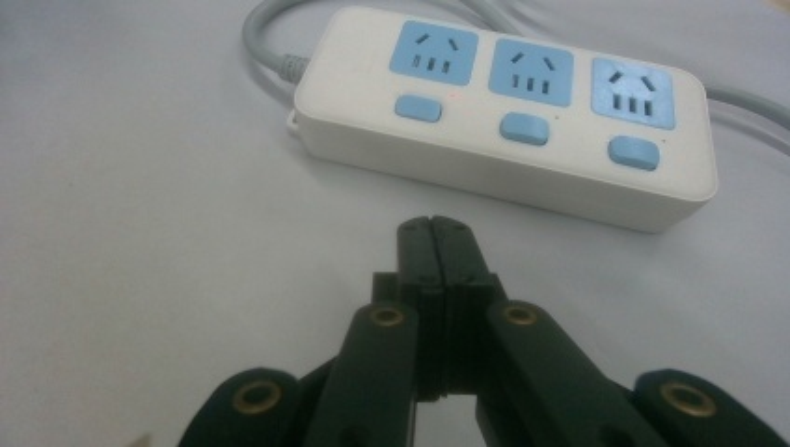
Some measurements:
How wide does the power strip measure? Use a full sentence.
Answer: The power strip is roughly 72mm across.
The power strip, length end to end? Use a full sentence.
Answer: Taking its longest dimension, the power strip measures about 166mm.
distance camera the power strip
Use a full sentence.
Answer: The distance from the camera to the power strip is 159mm.
